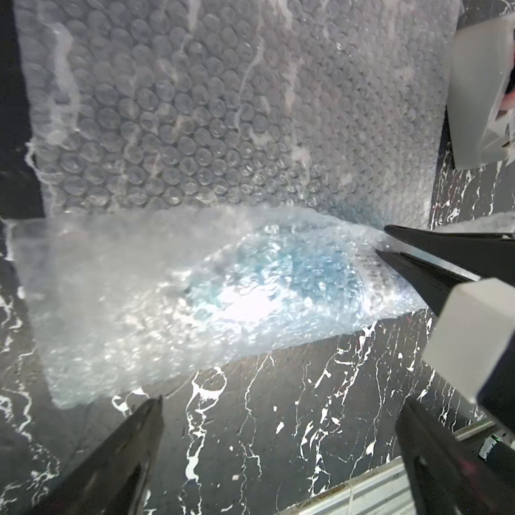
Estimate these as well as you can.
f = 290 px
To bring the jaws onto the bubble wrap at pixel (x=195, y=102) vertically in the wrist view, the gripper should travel 8.5 centimetres up.
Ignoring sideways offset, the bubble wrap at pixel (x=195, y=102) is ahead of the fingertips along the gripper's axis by 12.4 centimetres.
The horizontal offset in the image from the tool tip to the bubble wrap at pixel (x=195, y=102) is 5.0 centimetres left.
